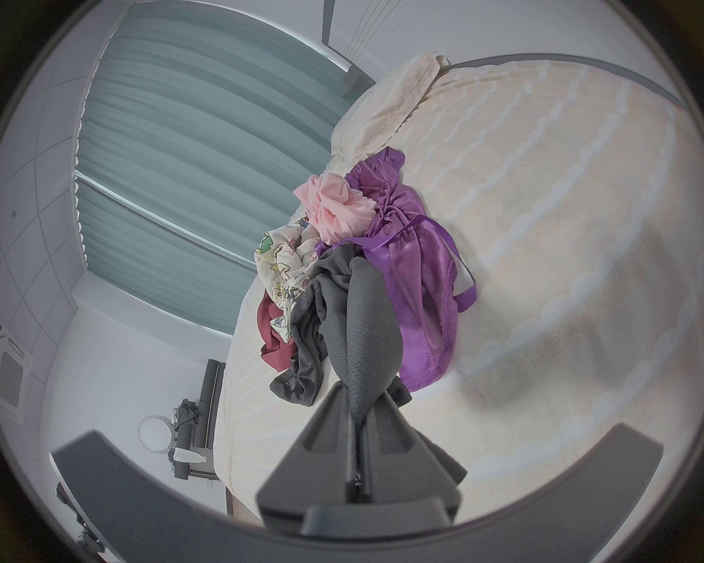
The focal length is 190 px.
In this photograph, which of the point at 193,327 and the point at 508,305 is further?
the point at 193,327

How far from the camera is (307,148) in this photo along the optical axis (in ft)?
3.912

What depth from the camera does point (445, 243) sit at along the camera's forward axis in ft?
0.596

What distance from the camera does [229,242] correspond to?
1.595 m

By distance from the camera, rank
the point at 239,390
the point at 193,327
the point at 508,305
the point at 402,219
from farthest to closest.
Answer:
the point at 193,327 > the point at 239,390 > the point at 402,219 > the point at 508,305

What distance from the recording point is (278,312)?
403mm

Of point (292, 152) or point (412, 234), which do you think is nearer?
point (412, 234)

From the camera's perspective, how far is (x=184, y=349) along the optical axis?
201.8 centimetres

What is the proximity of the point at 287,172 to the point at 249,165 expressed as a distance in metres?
0.294

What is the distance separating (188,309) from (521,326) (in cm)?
314.1

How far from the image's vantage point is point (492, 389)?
10.8cm

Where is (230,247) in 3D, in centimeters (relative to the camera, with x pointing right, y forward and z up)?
(-116.7, 163.8, 33.3)

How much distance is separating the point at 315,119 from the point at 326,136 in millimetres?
145

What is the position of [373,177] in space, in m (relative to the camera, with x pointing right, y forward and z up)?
(0.041, 0.327, 0.195)

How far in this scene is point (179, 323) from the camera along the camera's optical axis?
6.991 feet

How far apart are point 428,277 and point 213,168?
1.716 metres

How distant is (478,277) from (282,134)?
1.520 metres

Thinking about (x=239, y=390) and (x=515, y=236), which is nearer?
(x=515, y=236)

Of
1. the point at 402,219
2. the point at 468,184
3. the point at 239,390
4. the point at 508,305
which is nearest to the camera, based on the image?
the point at 508,305

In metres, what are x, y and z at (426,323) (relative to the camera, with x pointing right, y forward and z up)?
(0.069, 0.165, -0.038)

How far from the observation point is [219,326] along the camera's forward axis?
2478 mm

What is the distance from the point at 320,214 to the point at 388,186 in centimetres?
12.7

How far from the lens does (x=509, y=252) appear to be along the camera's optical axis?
13.5 centimetres
